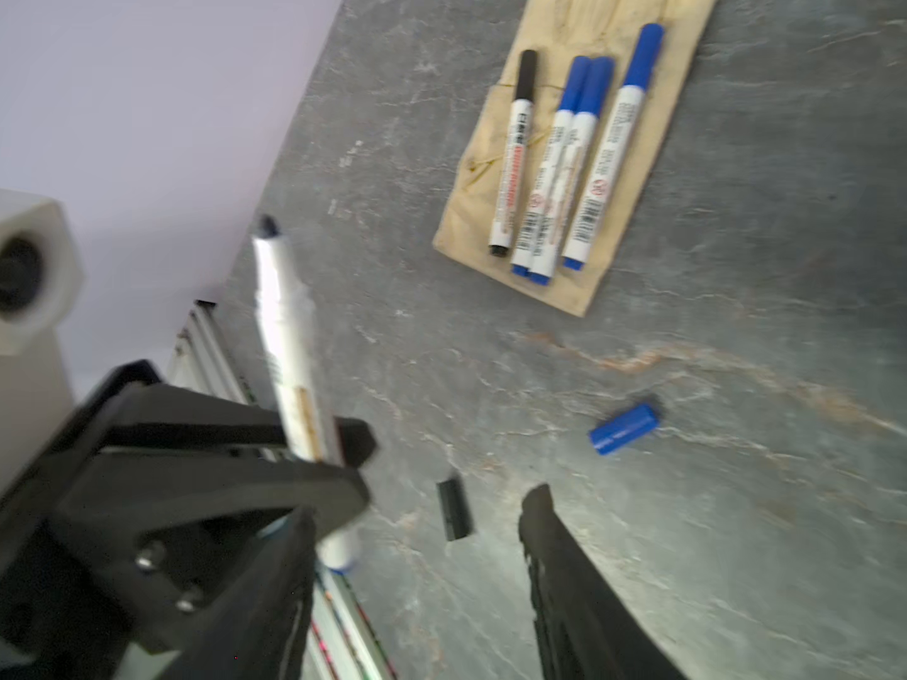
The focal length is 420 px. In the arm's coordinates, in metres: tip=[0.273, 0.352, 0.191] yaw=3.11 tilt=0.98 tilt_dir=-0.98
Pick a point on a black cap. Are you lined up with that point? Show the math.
Black cap: pixel (524, 87)
Going straight down, the gripper lands at: (637, 464)
Error right in the image ≈ -0.037 m
Error up in the image ≈ 0.230 m
Image right, in the arm's axes = (cos(yaw), sin(yaw)) = (cos(3.11), sin(3.11)) = (-1.000, 0.032)
Image up, in the arm's axes = (-sin(yaw), cos(yaw)) = (-0.032, -1.000)
Move = error right × image right + error up × image up = -0.037 × (-1.000, 0.032) + 0.230 × (-0.032, -1.000) = (0.030, -0.231) m
New position = tip + move = (0.273, 0.352) + (0.030, -0.231) = (0.303, 0.121) m
Distance to move = √(0.030² + (-0.231)²) = 0.233 m
Lined up (within 0.02 m)? 0.233 ≥ 0.02, so no
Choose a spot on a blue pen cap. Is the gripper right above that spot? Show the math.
Blue pen cap: pixel (600, 73)
Going straight down, the gripper lands at: (637, 464)
Error right in the image ≈ 0.011 m (as if seen from straight overhead; perspective puts the point's pixel left of the landing spot)
Error up in the image ≈ 0.213 m
Image right, in the arm's axes = (cos(yaw), sin(yaw)) = (cos(3.11), sin(3.11)) = (-1.000, 0.032)
Image up, in the arm's axes = (-sin(yaw), cos(yaw)) = (-0.032, -1.000)
Move = error right × image right + error up × image up = 0.011 × (-1.000, 0.032) + 0.213 × (-0.032, -1.000) = (-0.018, -0.213) m
New position = tip + move = (0.273, 0.352) + (-0.018, -0.213) = (0.255, 0.139) m
Distance to move = √((-0.018)² + (-0.213)²) = 0.214 m
Lined up (within 0.02 m)? 0.214 ≥ 0.02, so no
